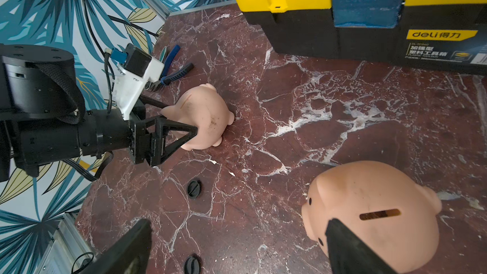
If arms enter from the left and right edges of the photo and the nearer arm always does the grasp, should the left arm take the peach-pink piggy bank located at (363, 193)? -> no
If the arm reached for the image centre instead of the peach-pink piggy bank, which way would it need to shift to reach the peach-pink piggy bank, right or left? -> right
